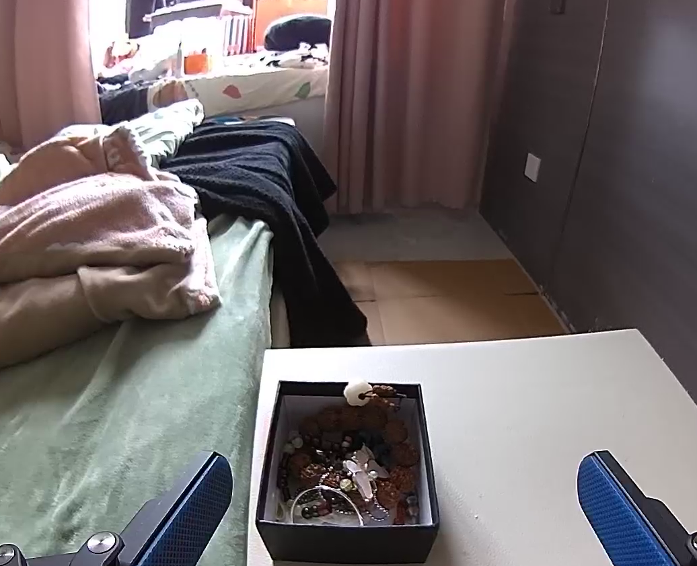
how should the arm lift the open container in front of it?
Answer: keep it level, grip the sides gently
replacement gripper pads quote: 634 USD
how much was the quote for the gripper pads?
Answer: 634 USD
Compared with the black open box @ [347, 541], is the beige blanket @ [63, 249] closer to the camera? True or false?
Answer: false
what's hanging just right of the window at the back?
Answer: a pink curtain
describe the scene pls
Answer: A bedroom seen between two blue gripper fingers, with a bed on the left and an open box of beads on a table.
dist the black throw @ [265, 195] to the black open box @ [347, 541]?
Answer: approx 63.5 cm
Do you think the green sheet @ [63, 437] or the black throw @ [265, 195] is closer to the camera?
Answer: The green sheet, it seems.
